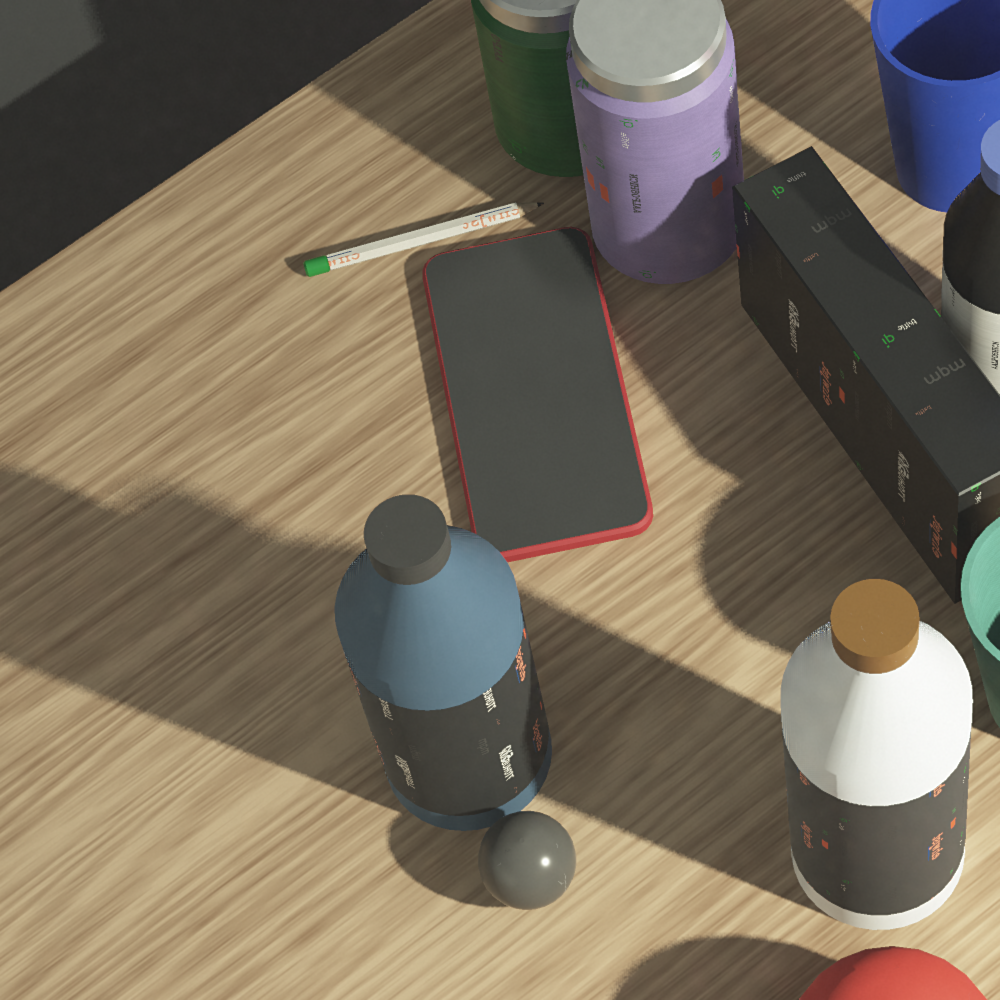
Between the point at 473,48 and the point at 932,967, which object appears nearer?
the point at 932,967

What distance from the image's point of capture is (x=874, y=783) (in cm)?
107.7

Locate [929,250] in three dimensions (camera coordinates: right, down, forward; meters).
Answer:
(0.189, -0.110, 1.350)

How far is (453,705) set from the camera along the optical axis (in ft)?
3.737

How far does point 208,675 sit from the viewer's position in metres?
1.285

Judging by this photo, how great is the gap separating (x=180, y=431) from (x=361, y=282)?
107 mm

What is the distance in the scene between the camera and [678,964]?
1.198m

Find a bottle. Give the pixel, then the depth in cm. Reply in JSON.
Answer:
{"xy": [443, 667], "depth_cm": 112.0}

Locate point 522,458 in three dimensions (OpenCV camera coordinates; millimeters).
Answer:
(10, -18, 1311)

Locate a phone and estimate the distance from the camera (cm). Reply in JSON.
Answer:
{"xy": [536, 394], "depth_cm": 132.6}

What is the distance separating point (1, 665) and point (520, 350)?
26.2cm

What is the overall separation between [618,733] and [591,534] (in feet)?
0.295

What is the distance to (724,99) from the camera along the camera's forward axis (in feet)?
4.137

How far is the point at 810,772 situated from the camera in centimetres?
109.4

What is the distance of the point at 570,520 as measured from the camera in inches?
50.90

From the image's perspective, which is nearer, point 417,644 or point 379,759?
point 417,644

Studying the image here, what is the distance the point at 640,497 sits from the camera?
4.247ft

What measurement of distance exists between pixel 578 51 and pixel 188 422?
0.248 m

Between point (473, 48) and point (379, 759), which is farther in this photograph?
point (473, 48)
